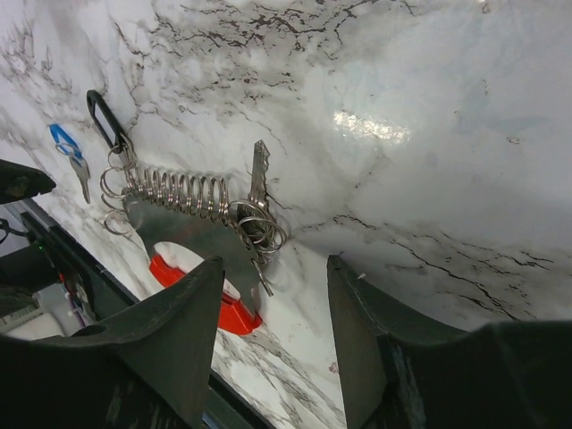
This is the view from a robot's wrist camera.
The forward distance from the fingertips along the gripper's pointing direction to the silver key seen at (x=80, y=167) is 6 in.
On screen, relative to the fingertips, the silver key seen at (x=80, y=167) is higher.
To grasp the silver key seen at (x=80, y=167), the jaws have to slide left.
